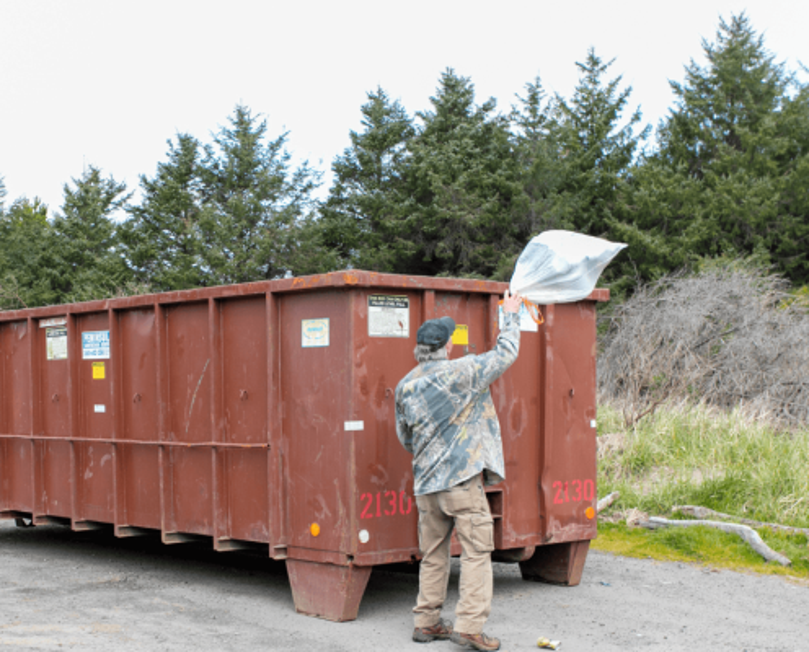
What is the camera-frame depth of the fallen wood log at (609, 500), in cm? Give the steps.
Edges: (596, 508), (619, 493)
True span across the line of sight ≈ 30.9 cm
Span in pixels = √((619 - 596)² + (508 - 493)²) = 27 px
Focal length ≈ 890 px
Depth = focal length × true span / span in pixels = 890 × 30.9 / 27 = 1018.6 cm
